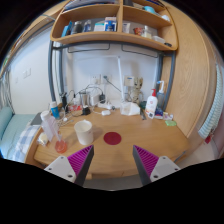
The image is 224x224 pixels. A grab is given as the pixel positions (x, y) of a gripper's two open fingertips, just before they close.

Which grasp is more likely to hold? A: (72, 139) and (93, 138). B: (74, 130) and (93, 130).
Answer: B

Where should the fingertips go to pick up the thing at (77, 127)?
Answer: [[74, 133], [93, 129]]

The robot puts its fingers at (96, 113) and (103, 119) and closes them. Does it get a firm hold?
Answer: No

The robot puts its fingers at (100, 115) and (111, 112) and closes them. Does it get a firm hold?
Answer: Yes

